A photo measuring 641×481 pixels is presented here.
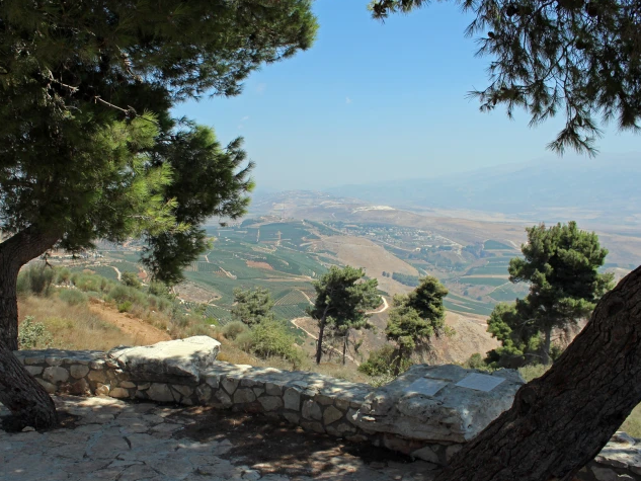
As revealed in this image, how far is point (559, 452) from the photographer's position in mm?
2287

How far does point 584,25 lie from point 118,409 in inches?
220

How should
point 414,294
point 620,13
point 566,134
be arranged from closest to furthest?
point 620,13 → point 566,134 → point 414,294

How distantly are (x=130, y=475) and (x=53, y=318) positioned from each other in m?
7.01

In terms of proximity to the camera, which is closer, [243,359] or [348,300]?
[243,359]

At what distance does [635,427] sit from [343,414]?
3069 mm

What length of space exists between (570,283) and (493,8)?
1688cm

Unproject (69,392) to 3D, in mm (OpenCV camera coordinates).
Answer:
(-3043, 1839, 5705)

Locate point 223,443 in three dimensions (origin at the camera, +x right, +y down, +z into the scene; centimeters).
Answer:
(-89, 185, 438)

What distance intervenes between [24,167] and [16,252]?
1708 millimetres

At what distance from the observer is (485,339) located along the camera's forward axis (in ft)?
121

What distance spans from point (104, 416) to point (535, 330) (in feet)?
58.7

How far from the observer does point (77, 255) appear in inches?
239

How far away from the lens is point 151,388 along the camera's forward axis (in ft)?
17.9

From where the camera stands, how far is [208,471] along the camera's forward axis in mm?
3745

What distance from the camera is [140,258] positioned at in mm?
6936

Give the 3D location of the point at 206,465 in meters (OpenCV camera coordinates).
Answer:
(-0.93, 1.82, 3.88)

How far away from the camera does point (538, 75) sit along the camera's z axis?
4020 millimetres

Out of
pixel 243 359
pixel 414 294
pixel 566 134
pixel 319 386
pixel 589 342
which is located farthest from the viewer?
pixel 414 294

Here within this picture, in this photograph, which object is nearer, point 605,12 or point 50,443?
point 605,12

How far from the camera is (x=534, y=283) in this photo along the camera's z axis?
734 inches

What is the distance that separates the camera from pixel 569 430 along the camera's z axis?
7.43 ft

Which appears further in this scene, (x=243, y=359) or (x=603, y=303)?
(x=243, y=359)
